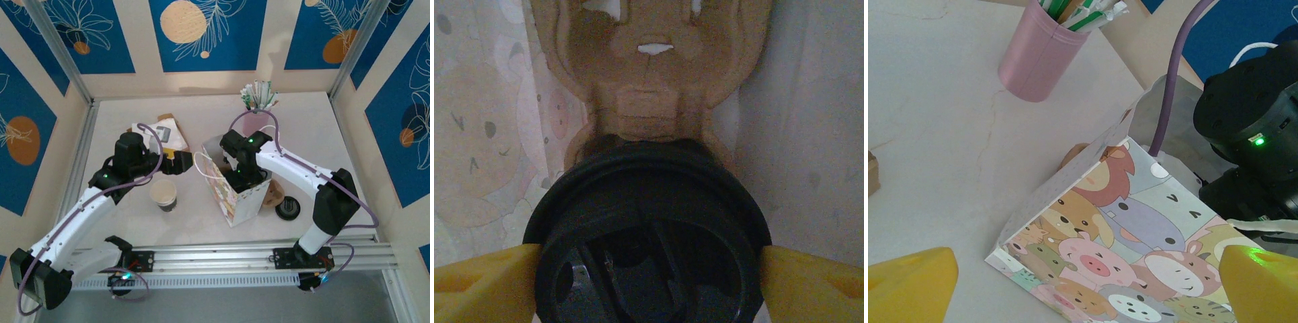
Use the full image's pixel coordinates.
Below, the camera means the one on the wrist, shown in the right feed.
Input: From the fingertips, how far forward (along the gripper axis) is the pink straw holder at pixel x=1039, y=57?
Output: ~36.6 cm
Input: how far is the pink straw holder at pixel x=1039, y=57 off the gripper centerline, left or right?
Output: left: 7.2 cm
